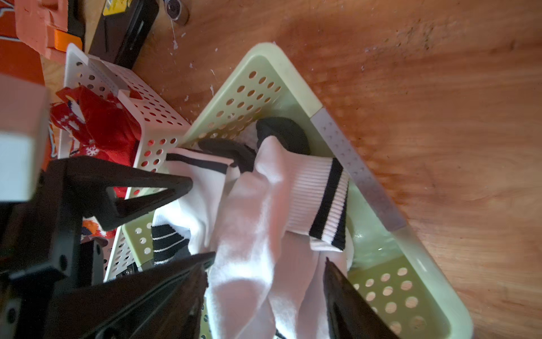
Horizontally, the sock at (189, 213) is offset from the gripper to the left.
Along the gripper's pointing direction, the sock at (189, 213) lies ahead of the fingertips by 71 mm.
